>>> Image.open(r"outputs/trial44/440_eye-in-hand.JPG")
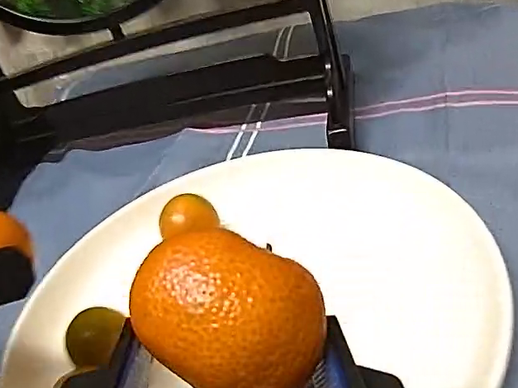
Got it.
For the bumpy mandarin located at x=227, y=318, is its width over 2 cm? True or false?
true
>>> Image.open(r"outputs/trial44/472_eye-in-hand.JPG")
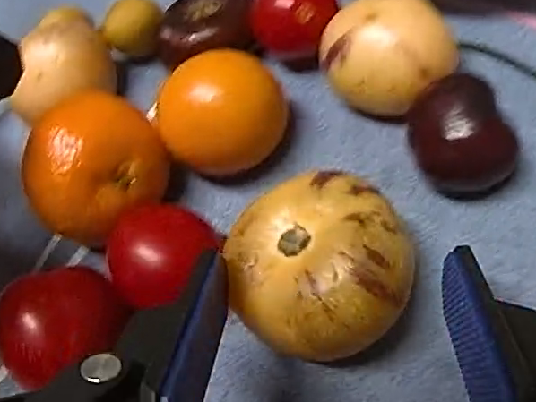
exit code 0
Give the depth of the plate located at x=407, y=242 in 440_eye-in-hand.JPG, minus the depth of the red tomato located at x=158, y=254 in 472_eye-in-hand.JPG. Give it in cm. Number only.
12.0
